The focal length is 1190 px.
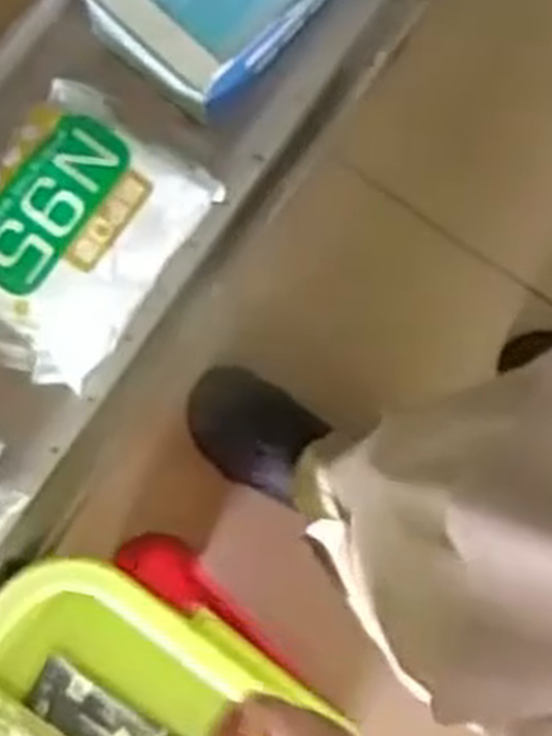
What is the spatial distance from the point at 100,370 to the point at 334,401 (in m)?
0.807

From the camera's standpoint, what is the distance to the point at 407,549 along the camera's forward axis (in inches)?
26.20

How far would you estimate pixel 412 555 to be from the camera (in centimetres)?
66.0

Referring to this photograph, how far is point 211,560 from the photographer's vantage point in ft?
4.909

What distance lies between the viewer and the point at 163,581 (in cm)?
141.9

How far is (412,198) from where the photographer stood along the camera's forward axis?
1.509m

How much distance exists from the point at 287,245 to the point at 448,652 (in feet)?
3.005

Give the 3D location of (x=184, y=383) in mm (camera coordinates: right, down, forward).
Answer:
(-113, 17, 1481)

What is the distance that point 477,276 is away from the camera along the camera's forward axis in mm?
1528

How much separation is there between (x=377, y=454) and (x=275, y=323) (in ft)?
2.476

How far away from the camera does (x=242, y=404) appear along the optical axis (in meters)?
1.474

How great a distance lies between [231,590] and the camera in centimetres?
149.5

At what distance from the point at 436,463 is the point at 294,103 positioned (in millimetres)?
243

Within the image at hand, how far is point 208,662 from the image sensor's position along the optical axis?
2.854 ft

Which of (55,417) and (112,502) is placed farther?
(112,502)

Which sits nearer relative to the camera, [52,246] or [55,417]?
[52,246]

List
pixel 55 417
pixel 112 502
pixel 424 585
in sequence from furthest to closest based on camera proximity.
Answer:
1. pixel 112 502
2. pixel 55 417
3. pixel 424 585

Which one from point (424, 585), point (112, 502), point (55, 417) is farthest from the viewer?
point (112, 502)

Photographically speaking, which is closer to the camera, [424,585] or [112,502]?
[424,585]

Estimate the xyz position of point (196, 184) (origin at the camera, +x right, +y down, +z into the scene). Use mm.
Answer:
(-46, -106, 680)

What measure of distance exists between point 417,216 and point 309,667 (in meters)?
0.559

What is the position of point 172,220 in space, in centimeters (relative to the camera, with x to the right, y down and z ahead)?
(-5.9, -8.4, 67.8)

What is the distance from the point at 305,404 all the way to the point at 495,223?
33.6cm
